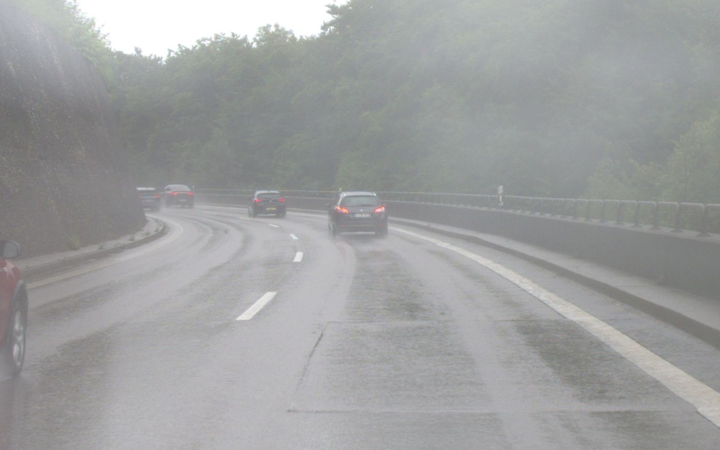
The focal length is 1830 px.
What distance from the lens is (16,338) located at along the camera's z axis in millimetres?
13451

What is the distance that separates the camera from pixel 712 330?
18.0m

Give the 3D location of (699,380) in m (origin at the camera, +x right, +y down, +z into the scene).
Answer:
(2.67, 1.22, 14.38)

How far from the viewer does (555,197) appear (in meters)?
73.2

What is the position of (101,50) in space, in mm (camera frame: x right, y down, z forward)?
(-9106, -6119, 64678)

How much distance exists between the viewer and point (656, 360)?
51.7 ft

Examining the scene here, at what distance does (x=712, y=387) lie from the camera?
13.9 metres

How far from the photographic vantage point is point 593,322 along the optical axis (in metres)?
20.7

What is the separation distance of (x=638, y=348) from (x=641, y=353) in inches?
19.6

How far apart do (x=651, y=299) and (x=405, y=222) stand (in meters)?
35.5

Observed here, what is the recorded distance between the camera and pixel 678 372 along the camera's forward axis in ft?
49.7

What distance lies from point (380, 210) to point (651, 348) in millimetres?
40749

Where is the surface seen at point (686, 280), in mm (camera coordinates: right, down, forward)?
(4336, 738, 24322)

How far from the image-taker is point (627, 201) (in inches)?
2388

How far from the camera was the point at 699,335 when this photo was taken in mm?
18151
